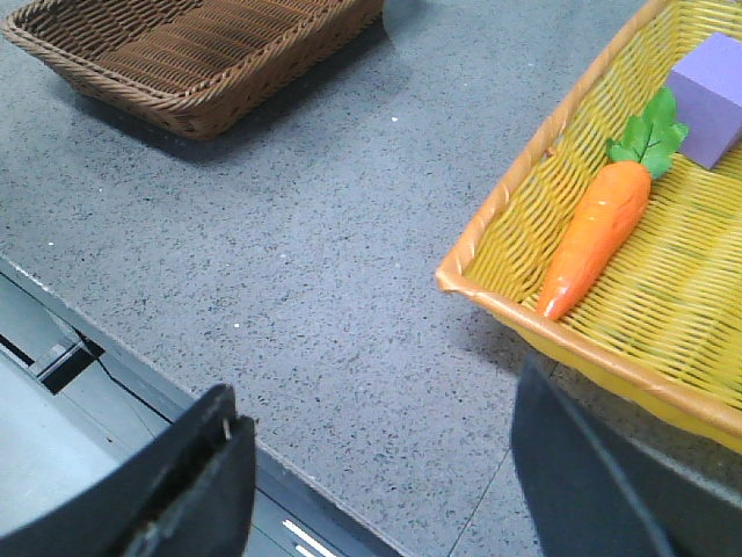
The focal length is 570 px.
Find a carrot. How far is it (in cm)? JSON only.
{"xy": [596, 233], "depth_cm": 35.3}
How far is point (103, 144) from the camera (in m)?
0.489
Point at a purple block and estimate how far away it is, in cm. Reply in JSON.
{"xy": [708, 81], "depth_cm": 39.1}
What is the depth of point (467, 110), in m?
0.504
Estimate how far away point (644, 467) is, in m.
0.078
